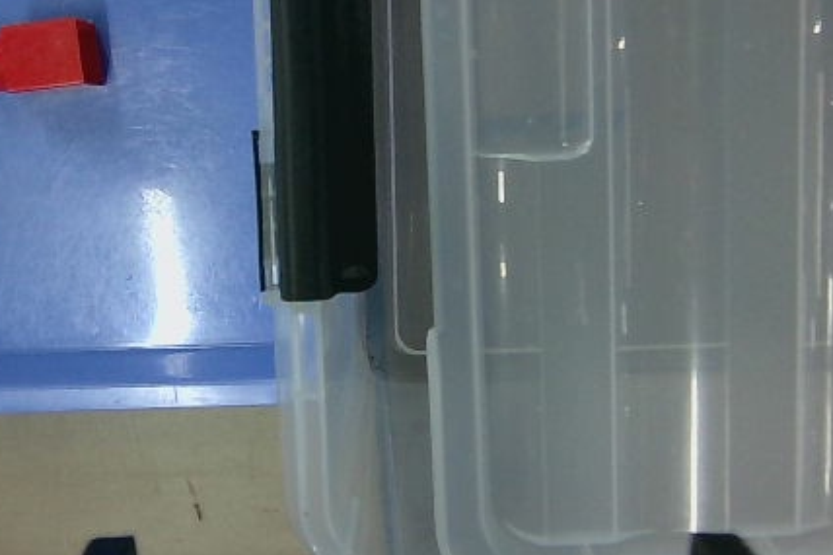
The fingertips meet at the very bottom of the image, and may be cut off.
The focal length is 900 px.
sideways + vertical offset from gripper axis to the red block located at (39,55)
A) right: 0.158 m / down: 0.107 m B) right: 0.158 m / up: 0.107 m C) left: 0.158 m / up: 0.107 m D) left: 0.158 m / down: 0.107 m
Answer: C) left: 0.158 m / up: 0.107 m
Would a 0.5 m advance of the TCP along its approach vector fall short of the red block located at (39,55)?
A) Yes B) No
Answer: B) No
